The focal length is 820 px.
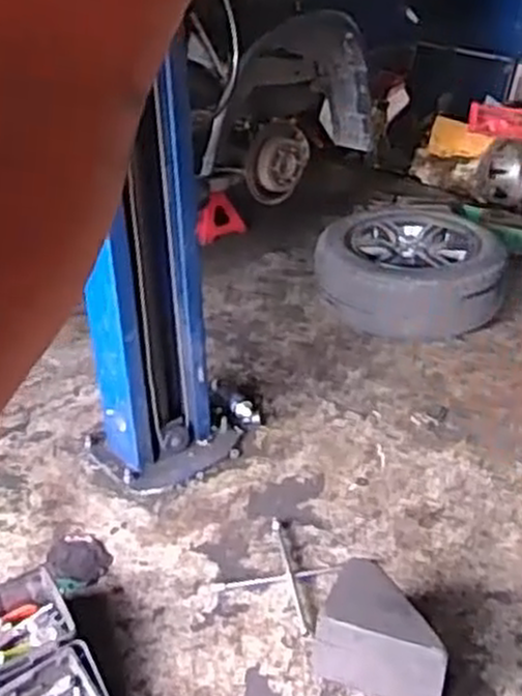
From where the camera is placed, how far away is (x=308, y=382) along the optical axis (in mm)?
2884

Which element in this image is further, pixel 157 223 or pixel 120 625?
pixel 157 223

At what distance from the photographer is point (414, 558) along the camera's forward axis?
2.130 meters

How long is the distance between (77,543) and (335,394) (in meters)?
1.069

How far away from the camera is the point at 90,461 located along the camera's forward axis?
243.4 cm

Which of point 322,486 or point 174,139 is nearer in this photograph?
point 174,139

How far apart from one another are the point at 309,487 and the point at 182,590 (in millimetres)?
500

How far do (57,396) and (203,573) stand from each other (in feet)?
3.021

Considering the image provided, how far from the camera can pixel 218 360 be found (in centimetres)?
294.5

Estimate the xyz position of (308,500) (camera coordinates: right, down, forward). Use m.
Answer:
(0.131, 0.426, 2.257)

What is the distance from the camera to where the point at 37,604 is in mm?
1918

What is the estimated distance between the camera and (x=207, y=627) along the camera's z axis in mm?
1915

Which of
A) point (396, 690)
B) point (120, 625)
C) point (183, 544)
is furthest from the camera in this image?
point (183, 544)

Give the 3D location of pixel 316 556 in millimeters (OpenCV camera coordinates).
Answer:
(143, 538, 2083)

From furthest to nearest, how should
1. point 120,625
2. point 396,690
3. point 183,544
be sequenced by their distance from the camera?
point 183,544
point 120,625
point 396,690

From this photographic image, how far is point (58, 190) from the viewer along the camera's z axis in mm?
224

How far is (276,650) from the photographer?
72.20 inches

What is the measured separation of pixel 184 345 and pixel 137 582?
0.676 m

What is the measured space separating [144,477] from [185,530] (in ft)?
0.786

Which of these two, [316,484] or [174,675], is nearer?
[174,675]

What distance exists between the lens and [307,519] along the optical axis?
2198 millimetres

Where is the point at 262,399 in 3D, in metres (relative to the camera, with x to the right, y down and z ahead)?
(0.006, 0.173, 2.723)

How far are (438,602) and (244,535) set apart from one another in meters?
0.529
